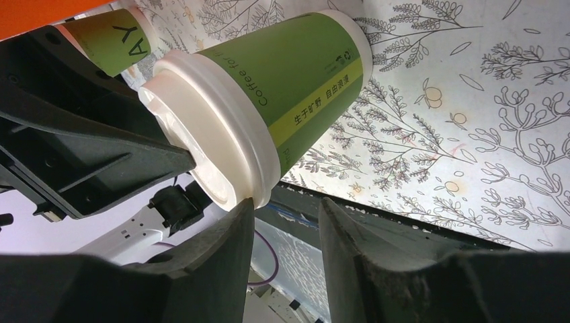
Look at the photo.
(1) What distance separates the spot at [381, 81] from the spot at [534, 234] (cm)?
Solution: About 13.2 cm
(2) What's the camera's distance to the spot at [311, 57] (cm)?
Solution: About 14.8 cm
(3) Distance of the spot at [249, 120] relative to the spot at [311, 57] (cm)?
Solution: About 5.2 cm
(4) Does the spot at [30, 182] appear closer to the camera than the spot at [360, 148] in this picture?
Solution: Yes
